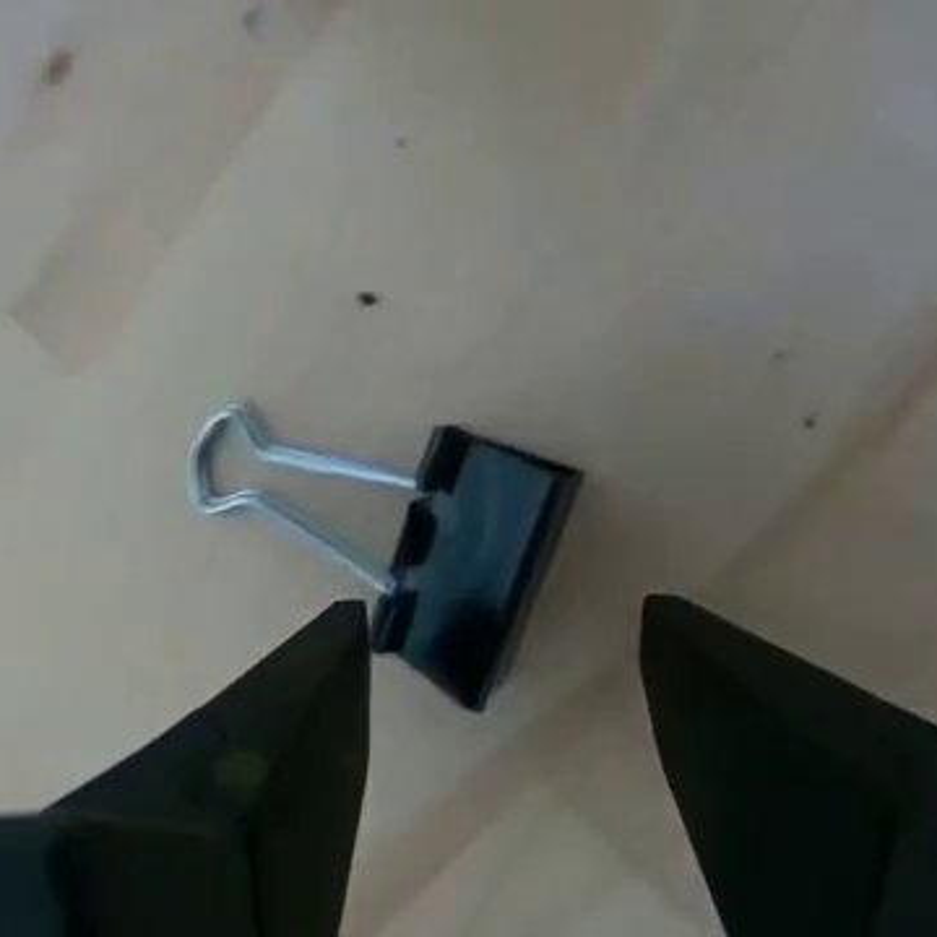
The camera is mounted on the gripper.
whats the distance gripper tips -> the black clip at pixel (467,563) I'd put it at 10 millimetres.
